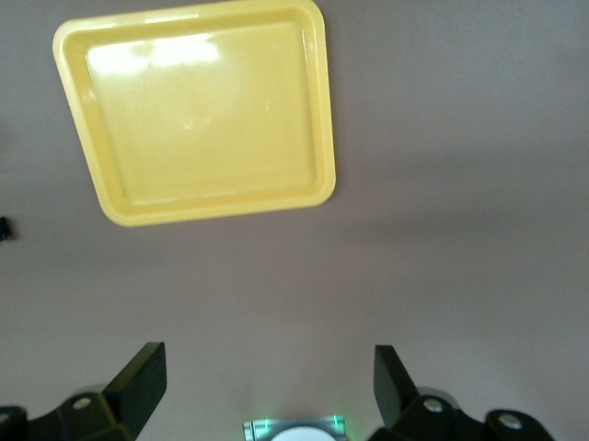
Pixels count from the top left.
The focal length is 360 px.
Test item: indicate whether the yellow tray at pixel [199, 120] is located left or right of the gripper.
For the yellow tray at pixel [199, 120], it's left.
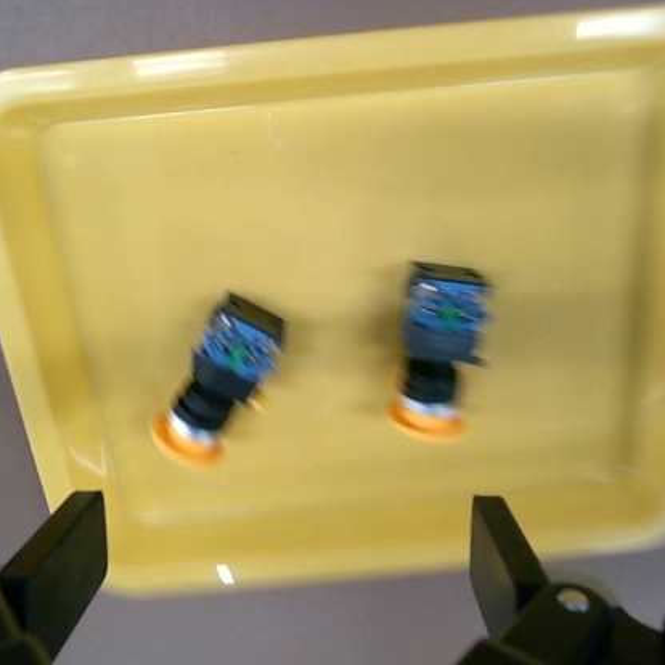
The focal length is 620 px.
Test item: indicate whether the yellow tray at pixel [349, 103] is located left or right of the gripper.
For the yellow tray at pixel [349, 103], it's right.
